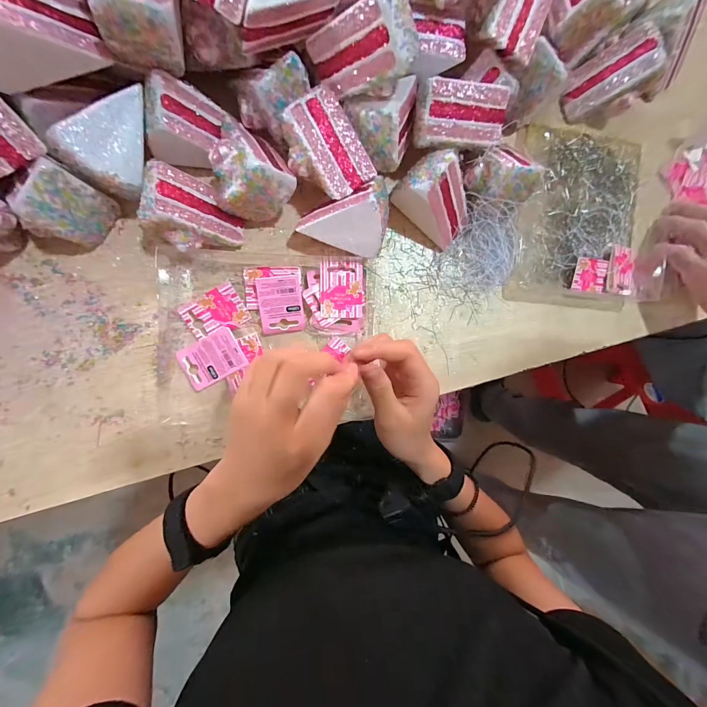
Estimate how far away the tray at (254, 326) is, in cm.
33.1
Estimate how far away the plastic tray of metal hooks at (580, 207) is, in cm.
37.4
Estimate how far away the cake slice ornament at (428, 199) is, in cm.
32.9
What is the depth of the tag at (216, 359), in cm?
32.2
